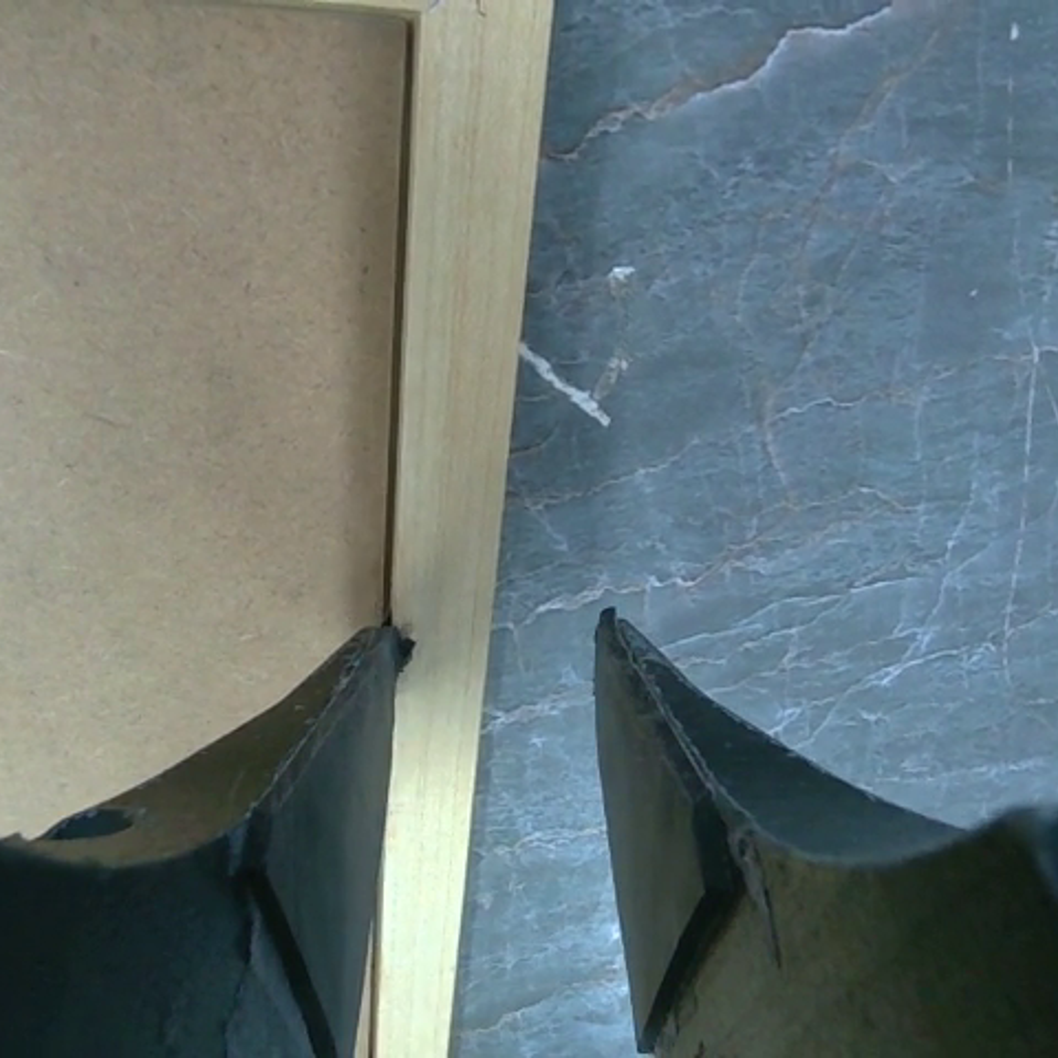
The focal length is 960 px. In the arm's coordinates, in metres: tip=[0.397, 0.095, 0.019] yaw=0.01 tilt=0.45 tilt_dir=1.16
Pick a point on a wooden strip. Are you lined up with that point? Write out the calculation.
Wooden strip: at (463, 164)
Where the gripper would land: (487, 625)
Offset right in the image ≈ -0.002 m
Offset up in the image ≈ 0.070 m
Image right, in the arm's axes = (cos(yaw), sin(yaw)) = (cos(0.01), sin(0.01)) = (1.000, 0.010)
Image up, in the arm's axes = (-sin(yaw), cos(yaw)) = (-0.010, 1.000)
Move = offset right · image right + offset up · image up = -0.002 · (1.000, 0.010) + 0.070 · (-0.010, 1.000) = (-0.003, 0.070) m
Target = tip + move = (0.397, 0.095) + (-0.003, 0.070) = (0.394, 0.165) m
Length of the move = √((-0.003)² + 0.070²) = 0.070 m
Lined up (within 0.02 m)? 0.070 ≥ 0.02, so no
